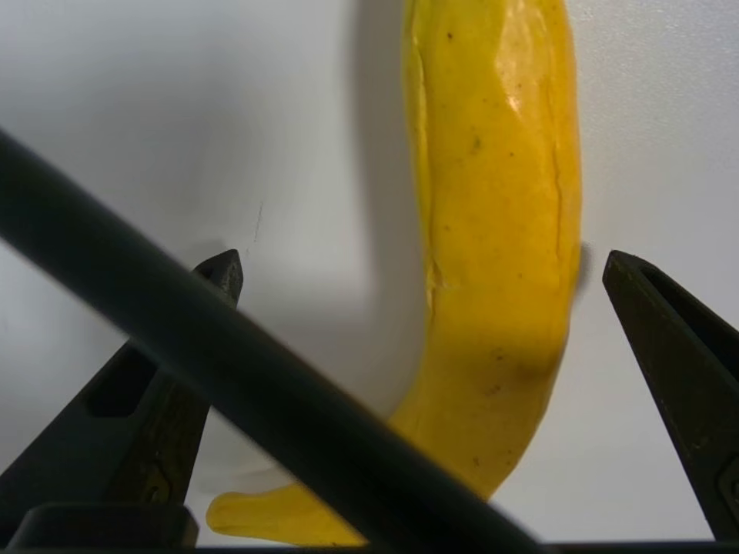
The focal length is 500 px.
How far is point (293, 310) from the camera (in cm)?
15.1
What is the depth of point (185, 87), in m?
0.120
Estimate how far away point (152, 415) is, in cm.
7.5
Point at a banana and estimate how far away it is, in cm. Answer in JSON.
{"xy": [497, 231], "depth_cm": 9.7}
